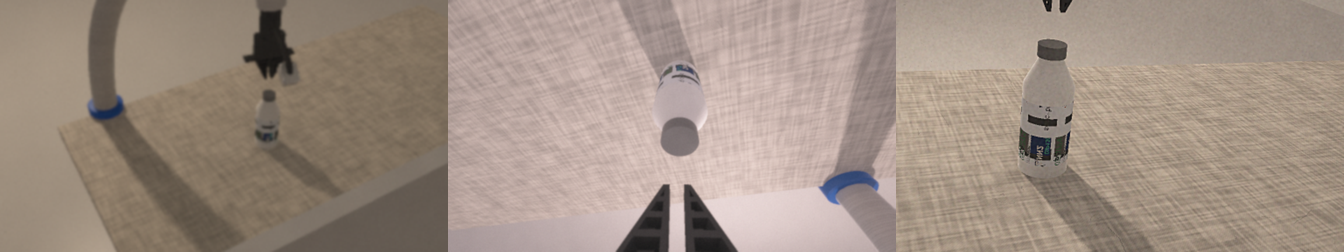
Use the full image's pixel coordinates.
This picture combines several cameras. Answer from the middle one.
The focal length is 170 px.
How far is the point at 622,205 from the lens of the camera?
1.452 feet

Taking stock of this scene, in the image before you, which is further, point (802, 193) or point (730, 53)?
point (802, 193)

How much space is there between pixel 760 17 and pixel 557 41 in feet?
0.848

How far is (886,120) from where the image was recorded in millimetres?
278

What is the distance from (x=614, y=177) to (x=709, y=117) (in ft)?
0.813

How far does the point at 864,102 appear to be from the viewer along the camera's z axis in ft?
0.858

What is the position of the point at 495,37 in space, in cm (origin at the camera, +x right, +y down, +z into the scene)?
(-23.5, -11.8, 22.9)

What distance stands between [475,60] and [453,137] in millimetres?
201

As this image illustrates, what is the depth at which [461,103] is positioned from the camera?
0.289 metres

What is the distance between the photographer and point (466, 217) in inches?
20.00

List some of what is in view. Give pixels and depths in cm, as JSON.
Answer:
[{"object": "bottle", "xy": [679, 108], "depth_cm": 14.3}]

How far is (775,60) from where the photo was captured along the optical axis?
0.232m

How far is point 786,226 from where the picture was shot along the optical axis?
184.6 cm

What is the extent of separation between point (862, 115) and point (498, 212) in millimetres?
855

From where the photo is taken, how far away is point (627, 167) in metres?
0.362

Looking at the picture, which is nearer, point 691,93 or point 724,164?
point 691,93

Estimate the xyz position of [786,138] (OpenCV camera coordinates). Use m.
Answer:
(0.202, 0.023, 0.305)

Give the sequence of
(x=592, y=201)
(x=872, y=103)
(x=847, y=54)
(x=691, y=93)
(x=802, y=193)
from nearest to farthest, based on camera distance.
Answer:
(x=691, y=93), (x=847, y=54), (x=872, y=103), (x=592, y=201), (x=802, y=193)
